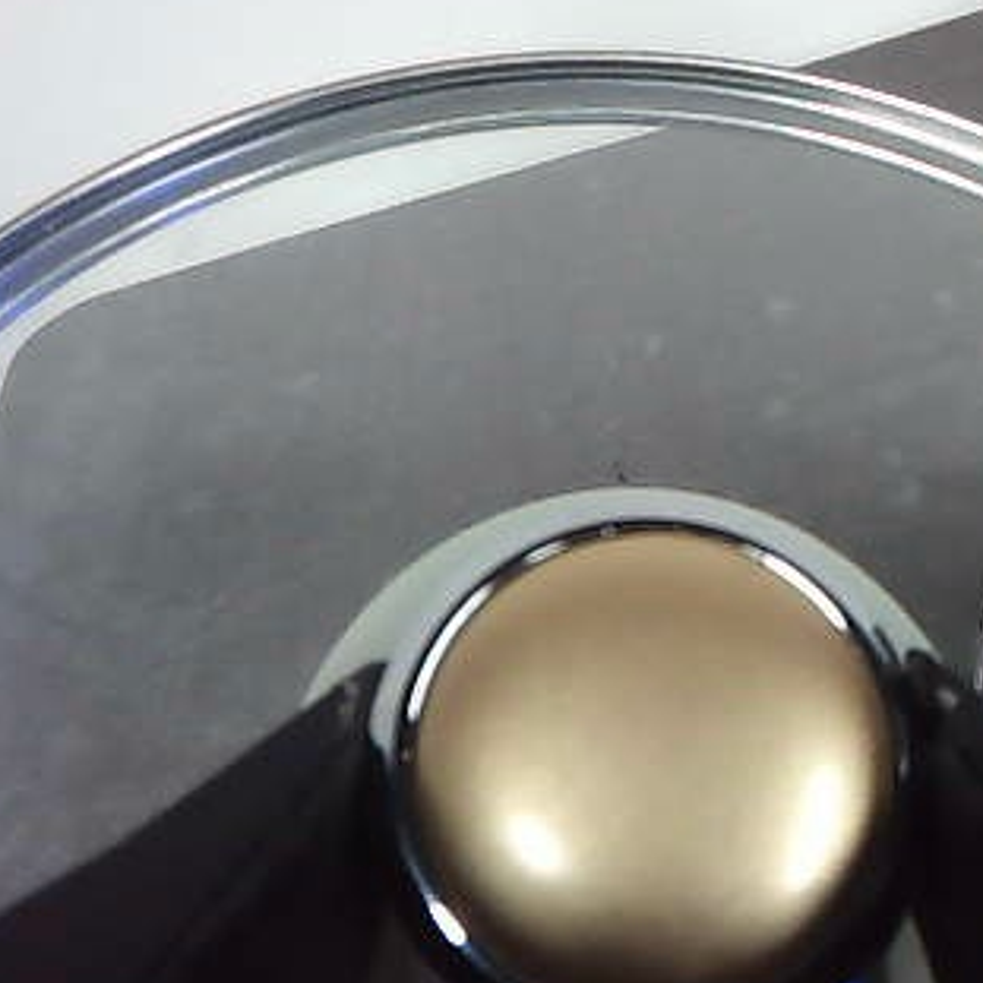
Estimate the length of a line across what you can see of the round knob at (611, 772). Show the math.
Real size ≈ 3.6 cm
Opposite edges: (412, 772), (892, 772)
Size in the image = 892 - 412 = 480 px
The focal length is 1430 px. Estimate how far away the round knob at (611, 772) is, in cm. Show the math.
Depth = focal length × real size / size in the image = 1430 × 3.6 / 480 = 10.7 cm
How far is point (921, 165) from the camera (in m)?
0.164
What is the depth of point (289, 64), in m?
0.795
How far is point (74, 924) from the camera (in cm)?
8.5
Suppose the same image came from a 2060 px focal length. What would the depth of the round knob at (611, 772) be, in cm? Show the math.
Depth = focal length × real size / size in the image = 2060 × 3.6 / 480 = 15.4 cm
